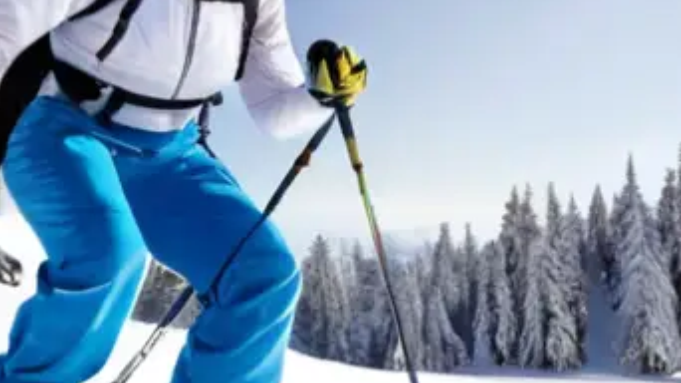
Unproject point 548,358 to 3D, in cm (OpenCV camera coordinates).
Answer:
(1413, 1126, 5077)

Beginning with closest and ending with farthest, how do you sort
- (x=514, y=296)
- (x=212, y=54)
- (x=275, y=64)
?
1. (x=212, y=54)
2. (x=275, y=64)
3. (x=514, y=296)

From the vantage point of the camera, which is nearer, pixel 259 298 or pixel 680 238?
pixel 259 298

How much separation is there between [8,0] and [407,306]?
53.5 m

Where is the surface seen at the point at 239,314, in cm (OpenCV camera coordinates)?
(-38, 47, 291)

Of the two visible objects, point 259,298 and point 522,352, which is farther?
point 522,352

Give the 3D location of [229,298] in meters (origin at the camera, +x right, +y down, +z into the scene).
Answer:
(-0.43, 0.41, 2.94)

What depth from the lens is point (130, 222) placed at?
2.91 m

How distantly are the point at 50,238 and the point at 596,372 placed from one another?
53247mm

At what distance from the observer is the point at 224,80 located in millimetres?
3350

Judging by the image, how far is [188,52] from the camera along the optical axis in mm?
3124

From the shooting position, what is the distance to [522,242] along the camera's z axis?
191 ft

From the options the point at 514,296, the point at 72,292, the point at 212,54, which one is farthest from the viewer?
the point at 514,296

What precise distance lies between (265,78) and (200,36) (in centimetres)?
78

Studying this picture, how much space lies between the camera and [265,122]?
3.89m

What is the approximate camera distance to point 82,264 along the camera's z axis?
273 cm

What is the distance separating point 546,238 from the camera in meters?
53.2

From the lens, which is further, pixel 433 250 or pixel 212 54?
pixel 433 250

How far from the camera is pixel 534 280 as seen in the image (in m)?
51.2

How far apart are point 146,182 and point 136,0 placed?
749 mm

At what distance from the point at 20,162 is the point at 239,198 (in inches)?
33.9

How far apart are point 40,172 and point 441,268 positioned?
206ft

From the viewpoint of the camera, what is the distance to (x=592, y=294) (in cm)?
6526
